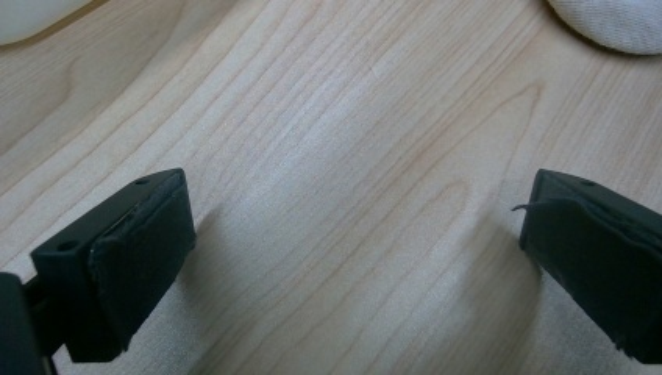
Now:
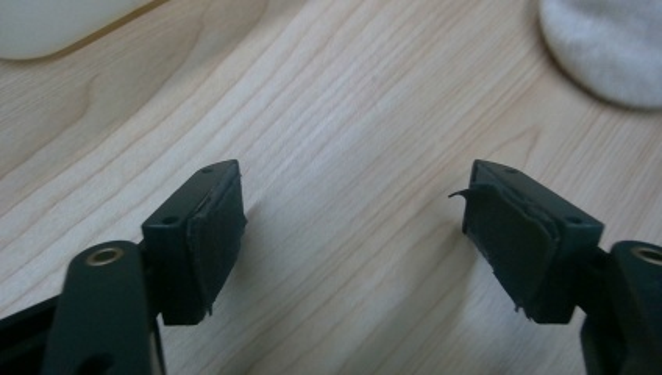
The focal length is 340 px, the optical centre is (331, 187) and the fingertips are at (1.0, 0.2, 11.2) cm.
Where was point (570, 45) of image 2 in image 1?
out of view
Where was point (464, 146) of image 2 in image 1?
[466, 105]
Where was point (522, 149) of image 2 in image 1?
[526, 104]
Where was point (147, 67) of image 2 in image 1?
[130, 47]
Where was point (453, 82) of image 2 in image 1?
[450, 41]
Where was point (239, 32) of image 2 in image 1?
[224, 4]
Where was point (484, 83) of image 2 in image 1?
[482, 41]
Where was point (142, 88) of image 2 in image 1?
[126, 68]
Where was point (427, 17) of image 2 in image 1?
out of view
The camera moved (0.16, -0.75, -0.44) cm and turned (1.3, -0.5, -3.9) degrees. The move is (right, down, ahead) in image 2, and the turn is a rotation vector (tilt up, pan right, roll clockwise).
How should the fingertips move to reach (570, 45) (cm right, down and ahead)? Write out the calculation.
Same point in image 1: out of view, so can't triangulate
Depth ≈ 13.7 cm
Right of the camera ≈ 9.8 cm
Down from the camera ≈ -5.8 cm
Offset = (right, down, depth) - fingertips = (9.8, -5.8, 13.7) - (1.0, 0.2, 11.2) = (8.8, -6.0, 2.5) cm
Between the fingers? no
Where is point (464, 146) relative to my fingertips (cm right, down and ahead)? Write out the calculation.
Same point in image 1: (466, 105)
Lens distortion: small
With the camera's turn undone = (466, 105) rotated by (-1.3, 0.5, 3.9) degrees = (474, 122)
Shift in y = 122 - 146 = -24 px
Pixels from centre = 122 - 187 = -65 px
Depth = (focal length · move down - pixels from centre · move ahead) / shift = (340 · (-0.75) - (-65) · (-0.44)) / (-24) = (-255 - 28.6) / (-24) = -283.6 / (-24) = 11.8 cm
Right of the camera = (x - centre x) · depth / focal length = (464 - 331) · 11.8 / 340 = 4.6 cm
Down from the camera = (y - centre y) · depth / focal length = (146 - 187) · 11.8 / 340 = -1.4 cm
Offset = (right, down, depth) - fingertips = (4.6, -1.4, 11.8) - (1.0, 0.2, 11.2) = (3.6, -1.6, 0.6) cm
Between the fingers? maybe
